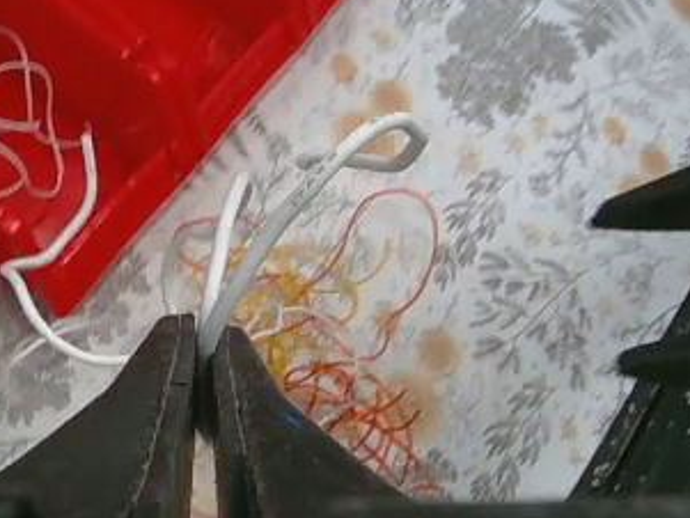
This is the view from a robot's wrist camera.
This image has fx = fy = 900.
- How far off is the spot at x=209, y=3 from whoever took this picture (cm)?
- 55.8 centimeters
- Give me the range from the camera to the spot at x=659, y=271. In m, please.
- 0.663 meters
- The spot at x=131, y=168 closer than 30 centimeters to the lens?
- no
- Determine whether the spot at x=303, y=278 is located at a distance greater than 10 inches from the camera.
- yes
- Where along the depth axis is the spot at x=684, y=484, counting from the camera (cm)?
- 60.8 centimeters
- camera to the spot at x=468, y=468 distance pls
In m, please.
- 0.539 meters
